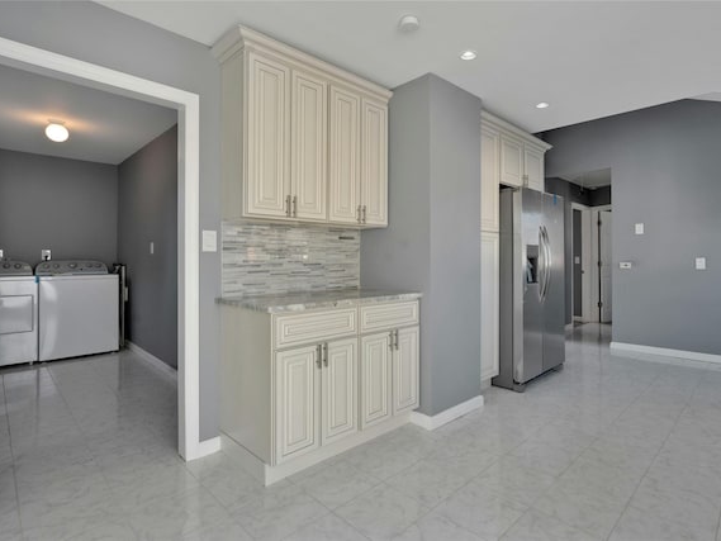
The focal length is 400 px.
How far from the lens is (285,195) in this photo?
244cm

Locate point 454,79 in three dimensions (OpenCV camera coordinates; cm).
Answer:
(67, -137, 283)

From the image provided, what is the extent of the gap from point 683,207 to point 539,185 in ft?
6.10

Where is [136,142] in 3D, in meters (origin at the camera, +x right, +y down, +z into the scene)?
(-2.52, -1.44, 4.61)

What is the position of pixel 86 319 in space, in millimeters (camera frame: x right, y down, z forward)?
(-3240, 586, 4871)

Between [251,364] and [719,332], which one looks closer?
[251,364]

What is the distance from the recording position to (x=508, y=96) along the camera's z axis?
317 centimetres

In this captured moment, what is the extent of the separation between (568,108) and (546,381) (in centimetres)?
249

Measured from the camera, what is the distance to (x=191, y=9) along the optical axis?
2098mm

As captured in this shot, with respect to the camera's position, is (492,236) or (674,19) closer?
(674,19)

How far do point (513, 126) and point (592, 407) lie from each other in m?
2.58

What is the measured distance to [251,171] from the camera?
2281 millimetres

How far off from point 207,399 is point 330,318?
0.92 m

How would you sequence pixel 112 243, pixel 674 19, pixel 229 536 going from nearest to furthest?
pixel 229 536
pixel 674 19
pixel 112 243

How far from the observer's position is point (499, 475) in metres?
2.10

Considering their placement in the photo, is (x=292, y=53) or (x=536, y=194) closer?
(x=292, y=53)

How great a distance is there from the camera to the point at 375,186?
292 cm

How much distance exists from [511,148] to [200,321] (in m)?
3.11

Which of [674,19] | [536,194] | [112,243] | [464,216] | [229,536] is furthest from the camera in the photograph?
[112,243]

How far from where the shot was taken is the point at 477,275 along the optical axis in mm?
3142

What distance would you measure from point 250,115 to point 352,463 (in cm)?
205

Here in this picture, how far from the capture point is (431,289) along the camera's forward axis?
2748 millimetres

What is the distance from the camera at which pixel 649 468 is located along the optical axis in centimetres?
215
